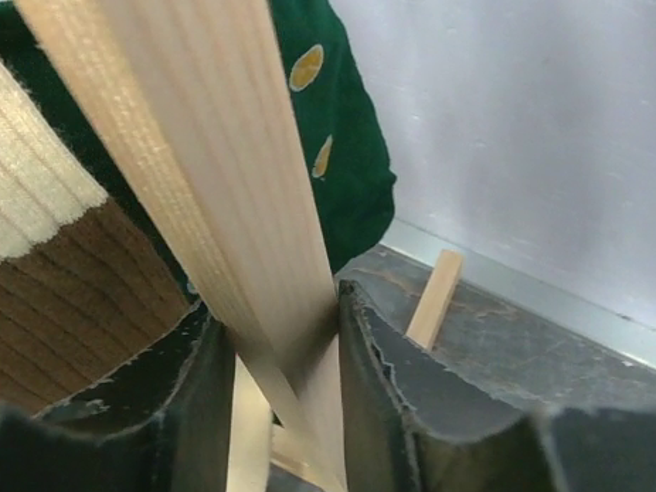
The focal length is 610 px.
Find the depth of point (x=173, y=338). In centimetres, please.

10.4

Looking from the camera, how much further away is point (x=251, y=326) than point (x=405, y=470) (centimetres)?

4.5

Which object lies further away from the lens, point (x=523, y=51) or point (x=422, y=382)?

point (x=523, y=51)

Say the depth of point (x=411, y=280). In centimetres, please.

36.6

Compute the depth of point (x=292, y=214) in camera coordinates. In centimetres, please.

10.4

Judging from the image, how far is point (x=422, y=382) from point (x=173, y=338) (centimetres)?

4.3

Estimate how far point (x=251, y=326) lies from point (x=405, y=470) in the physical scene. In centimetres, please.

5.1

